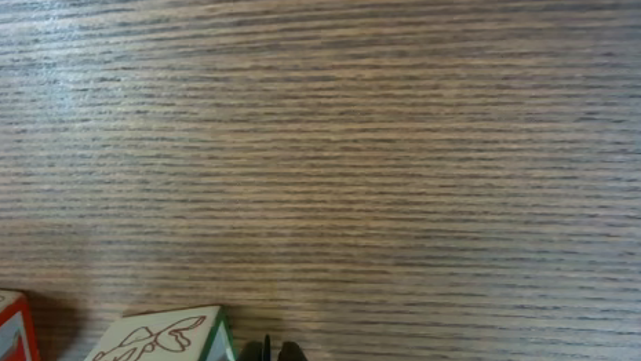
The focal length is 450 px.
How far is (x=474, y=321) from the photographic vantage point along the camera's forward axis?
0.370 feet

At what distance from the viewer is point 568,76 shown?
0.10m

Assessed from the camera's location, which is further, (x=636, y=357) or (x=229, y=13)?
(x=636, y=357)

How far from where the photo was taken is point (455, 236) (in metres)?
0.11

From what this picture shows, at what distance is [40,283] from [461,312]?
110 mm

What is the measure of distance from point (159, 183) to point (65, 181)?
24 mm

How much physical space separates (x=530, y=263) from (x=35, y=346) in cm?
13.3

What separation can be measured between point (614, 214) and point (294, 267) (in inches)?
2.83

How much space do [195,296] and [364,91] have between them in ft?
0.22

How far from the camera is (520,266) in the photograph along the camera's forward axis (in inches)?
4.26

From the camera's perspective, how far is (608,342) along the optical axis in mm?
113

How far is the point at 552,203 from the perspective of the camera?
104 mm

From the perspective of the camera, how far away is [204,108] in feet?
0.32

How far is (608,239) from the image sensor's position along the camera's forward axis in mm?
106

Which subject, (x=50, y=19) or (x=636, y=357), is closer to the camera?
(x=50, y=19)

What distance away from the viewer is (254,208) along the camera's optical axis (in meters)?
0.10

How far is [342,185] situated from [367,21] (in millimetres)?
35

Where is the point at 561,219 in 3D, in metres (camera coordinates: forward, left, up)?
(0.105, -0.053, -0.009)

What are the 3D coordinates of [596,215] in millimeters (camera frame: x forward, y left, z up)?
(104, -60, -8)

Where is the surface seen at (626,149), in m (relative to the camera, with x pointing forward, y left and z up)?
(0.100, -0.063, 0.006)
